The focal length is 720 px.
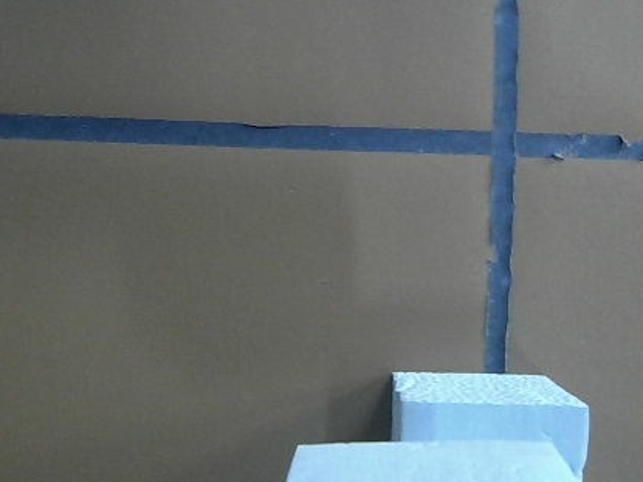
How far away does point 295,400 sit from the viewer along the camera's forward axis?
0.28 m

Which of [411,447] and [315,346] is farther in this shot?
[315,346]

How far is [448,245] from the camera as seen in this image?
283 mm

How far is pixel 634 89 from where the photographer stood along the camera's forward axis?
0.917 feet

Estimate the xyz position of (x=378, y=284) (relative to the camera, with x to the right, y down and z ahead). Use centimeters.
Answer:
(2.3, 1.7, 28.4)

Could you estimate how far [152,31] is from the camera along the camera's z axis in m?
0.29

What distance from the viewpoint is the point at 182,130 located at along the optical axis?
0.29m

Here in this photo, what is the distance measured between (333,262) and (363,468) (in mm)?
118

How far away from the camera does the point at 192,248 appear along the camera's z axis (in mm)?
288

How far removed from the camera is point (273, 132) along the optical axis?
0.939ft

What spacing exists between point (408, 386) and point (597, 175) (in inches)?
4.50

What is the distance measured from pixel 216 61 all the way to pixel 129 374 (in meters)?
0.13

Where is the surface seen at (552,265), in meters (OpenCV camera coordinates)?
(0.092, 0.010, 0.281)

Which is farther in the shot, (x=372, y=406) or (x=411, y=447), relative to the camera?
(x=372, y=406)

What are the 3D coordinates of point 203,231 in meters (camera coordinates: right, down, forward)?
(-0.046, -0.004, 0.287)

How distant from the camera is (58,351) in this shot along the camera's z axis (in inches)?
11.40

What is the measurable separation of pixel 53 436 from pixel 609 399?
0.22 meters

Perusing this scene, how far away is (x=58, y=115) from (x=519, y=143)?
18.2cm

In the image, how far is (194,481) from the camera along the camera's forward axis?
287mm

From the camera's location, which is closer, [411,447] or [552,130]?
[411,447]
